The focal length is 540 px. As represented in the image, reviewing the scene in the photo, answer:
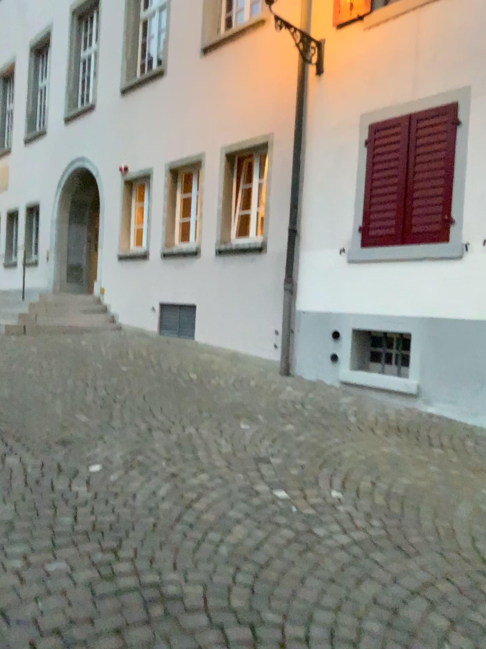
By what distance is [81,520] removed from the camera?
283cm

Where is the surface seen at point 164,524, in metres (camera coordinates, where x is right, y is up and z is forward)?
(-0.41, -1.10, 2.85)

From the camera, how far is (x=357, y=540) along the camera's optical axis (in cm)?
285

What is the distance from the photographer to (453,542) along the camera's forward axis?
114 inches

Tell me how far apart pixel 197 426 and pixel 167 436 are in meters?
0.38

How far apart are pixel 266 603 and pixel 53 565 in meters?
0.94

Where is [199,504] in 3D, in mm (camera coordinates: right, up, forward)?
(-247, -1096, 3150)

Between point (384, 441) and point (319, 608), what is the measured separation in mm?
2618

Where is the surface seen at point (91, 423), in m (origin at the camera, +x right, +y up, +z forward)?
(-1.30, -0.91, 4.64)

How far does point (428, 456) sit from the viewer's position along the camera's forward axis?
4312 mm

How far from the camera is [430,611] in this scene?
2268mm

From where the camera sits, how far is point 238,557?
257 cm

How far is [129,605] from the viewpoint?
6.95 feet

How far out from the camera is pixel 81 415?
4.85m

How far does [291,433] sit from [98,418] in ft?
5.65

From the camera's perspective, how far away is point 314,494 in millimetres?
3434
